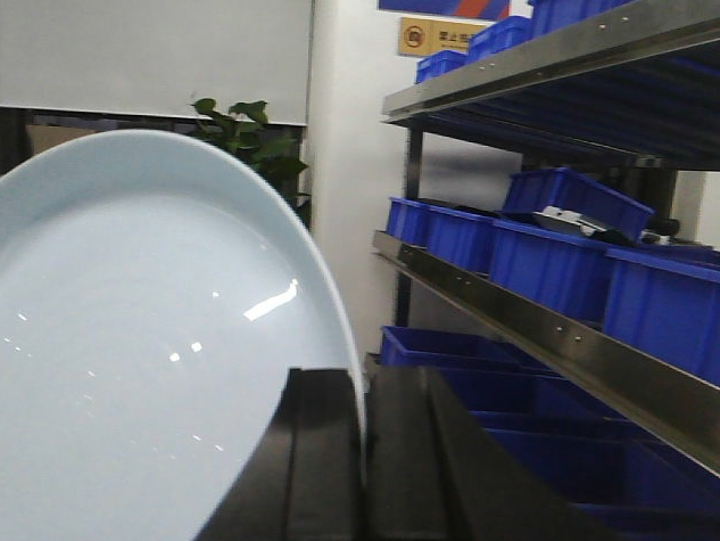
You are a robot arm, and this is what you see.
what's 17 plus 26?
43

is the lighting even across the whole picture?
no, the wall and the pale object are bright while the lower middle is quite dark.

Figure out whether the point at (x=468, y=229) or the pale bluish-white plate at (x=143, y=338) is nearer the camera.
the pale bluish-white plate at (x=143, y=338)

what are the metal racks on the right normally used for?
they're used for storing things up off the floor, like bins and supplies.

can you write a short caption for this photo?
a smooth, pale round object looms in front of metal shelves stacked with blue bins.

